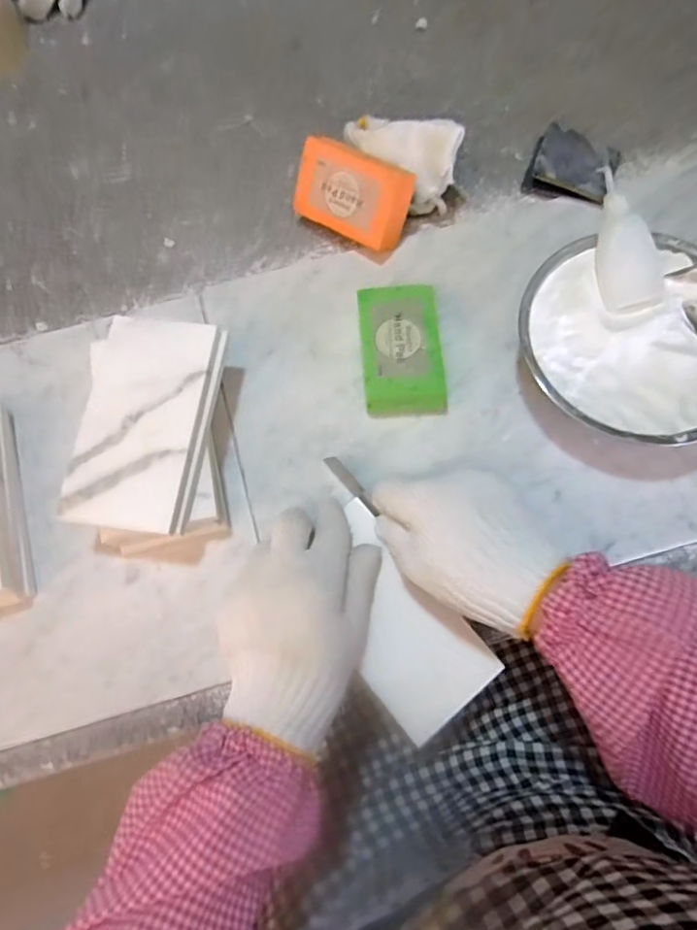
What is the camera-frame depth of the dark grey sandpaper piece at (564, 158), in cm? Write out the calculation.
Opposite edges: (529, 163), (605, 194)
Physical size across the view ≈ 7.1 cm
Size in the image = √((605 − 529)² + (194 − 163)²) = 82 px
Focal length ≈ 580 px
Depth = focal length × physical size / size in the image = 580 × 7.1 / 82 = 50.2 cm
